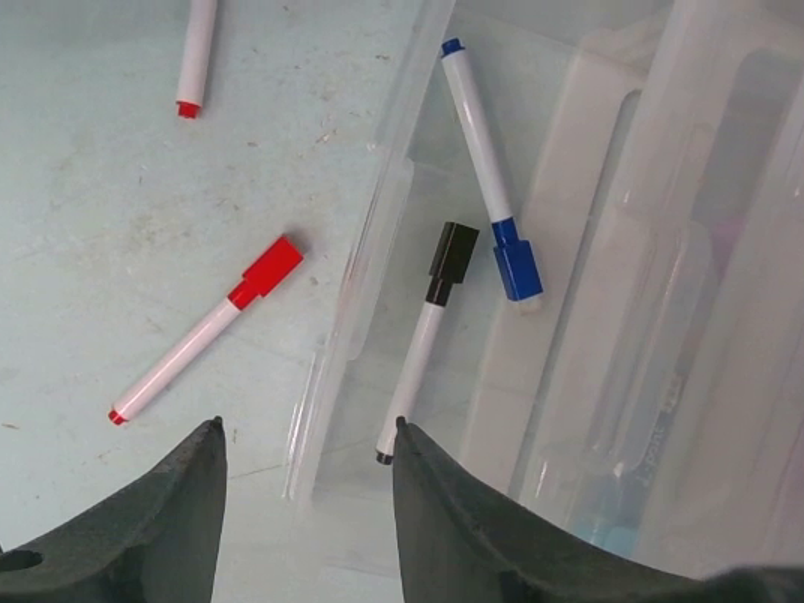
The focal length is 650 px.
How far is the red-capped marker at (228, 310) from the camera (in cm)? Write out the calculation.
Actual size ≈ 10.4 cm
Edge pixels: (116, 423), (293, 246)
Apparent size = √((293 − 116)² + (423 − 246)²) = 250 px
Depth = focal length × actual size ÷ apparent size = 650 × 10.4 ÷ 250 = 27.0 cm
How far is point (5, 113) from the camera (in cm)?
24.7
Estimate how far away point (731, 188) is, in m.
0.19
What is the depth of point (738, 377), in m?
0.15
